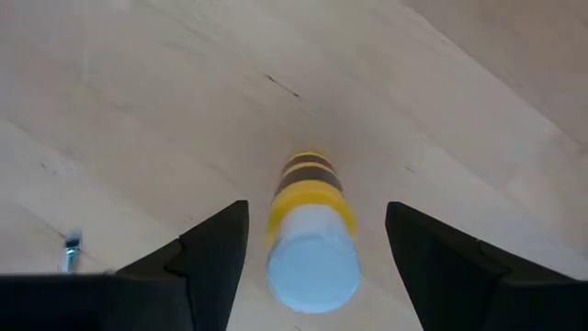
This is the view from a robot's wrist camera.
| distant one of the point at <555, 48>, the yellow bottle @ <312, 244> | The point at <555, 48>. |
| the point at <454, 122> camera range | 17.0 centimeters. |
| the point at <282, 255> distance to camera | 8.4 centimeters. |
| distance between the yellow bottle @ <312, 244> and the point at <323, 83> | 11.0 centimeters. |
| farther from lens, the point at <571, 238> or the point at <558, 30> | The point at <571, 238>. |
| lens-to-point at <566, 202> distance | 17.8 centimeters. |
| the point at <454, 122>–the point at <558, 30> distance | 6.9 centimeters. |
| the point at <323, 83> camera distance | 16.9 centimeters. |
